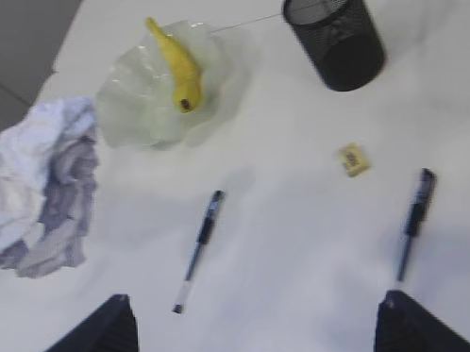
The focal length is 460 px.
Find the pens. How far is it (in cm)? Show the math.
Pixel: (200, 247)
Edge pixels: (175, 313), (220, 191)
Size in the image = √((220 - 175)² + (313 - 191)²) = 130 px
Physical size ≈ 15.1 cm
Depth = focal length · physical size / size in the image = 460 · 15.1 / 130 = 53.4 cm
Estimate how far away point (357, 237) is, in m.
0.446
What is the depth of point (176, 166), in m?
0.629
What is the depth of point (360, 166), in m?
0.465
